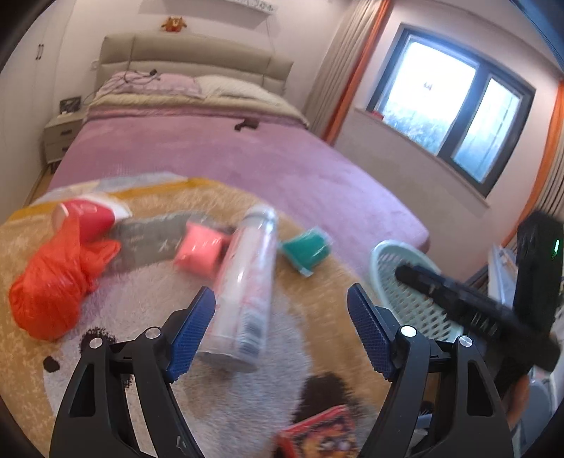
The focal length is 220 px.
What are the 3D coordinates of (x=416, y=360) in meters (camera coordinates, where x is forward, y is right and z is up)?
(0.054, 0.045, -0.043)

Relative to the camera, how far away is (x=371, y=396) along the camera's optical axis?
0.518 ft

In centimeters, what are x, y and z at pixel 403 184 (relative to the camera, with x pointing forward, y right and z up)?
(174.2, 111.5, 45.9)

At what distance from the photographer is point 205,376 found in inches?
5.34

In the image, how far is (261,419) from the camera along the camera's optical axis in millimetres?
123

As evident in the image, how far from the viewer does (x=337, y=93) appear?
1919mm

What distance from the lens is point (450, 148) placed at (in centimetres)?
137.9

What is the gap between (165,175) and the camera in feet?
0.942

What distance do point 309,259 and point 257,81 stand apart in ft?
7.169

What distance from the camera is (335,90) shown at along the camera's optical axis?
193.7 cm

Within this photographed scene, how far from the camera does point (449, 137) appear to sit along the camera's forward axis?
1.359 m

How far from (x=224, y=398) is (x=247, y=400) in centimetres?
1.9

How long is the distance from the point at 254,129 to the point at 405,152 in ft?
4.493

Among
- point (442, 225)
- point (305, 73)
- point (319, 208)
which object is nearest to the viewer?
point (319, 208)

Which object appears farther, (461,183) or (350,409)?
(461,183)

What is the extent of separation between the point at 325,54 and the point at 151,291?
295.9cm

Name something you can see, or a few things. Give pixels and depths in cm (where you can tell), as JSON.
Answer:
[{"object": "green packet", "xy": [307, 248], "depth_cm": 24.1}, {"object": "colourful box", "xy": [317, 437]}, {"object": "window", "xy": [455, 106]}, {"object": "red cup", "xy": [88, 215]}, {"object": "pink plastic bottle", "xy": [245, 289], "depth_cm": 15.3}, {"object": "fluffy blanket", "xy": [219, 395], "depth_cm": 12.8}]

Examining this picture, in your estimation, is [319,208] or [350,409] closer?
[350,409]
